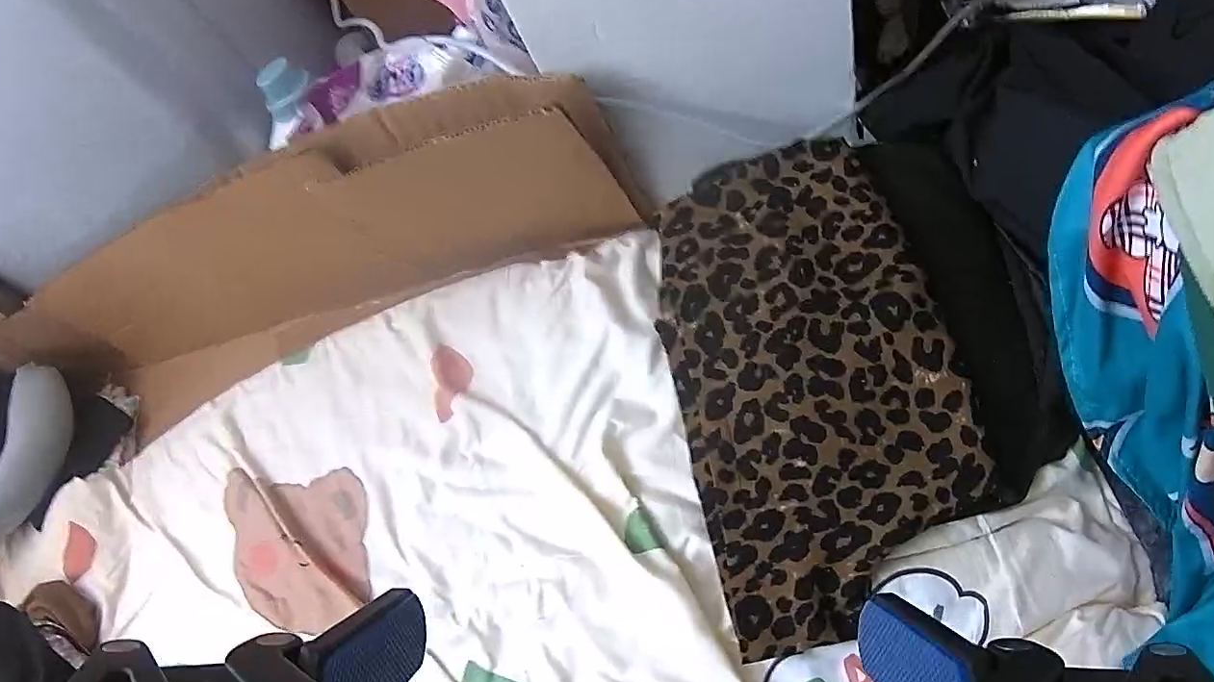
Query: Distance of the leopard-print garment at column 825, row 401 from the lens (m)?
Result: 0.488 m.
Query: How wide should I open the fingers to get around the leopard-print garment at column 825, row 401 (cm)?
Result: 20.1 cm.
